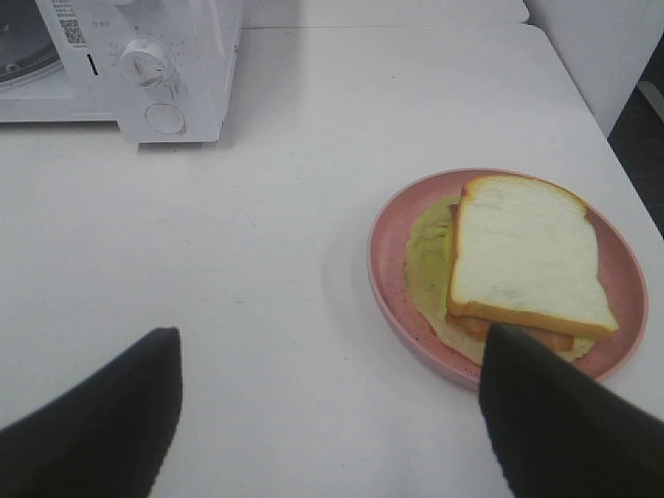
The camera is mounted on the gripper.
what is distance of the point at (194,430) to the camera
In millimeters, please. The point at (194,430) sits about 352 millimeters away.
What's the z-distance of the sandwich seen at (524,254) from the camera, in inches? Roughly 15.1 inches.
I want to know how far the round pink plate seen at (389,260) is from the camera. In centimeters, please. The camera is 43.5 centimeters from the round pink plate seen at (389,260).
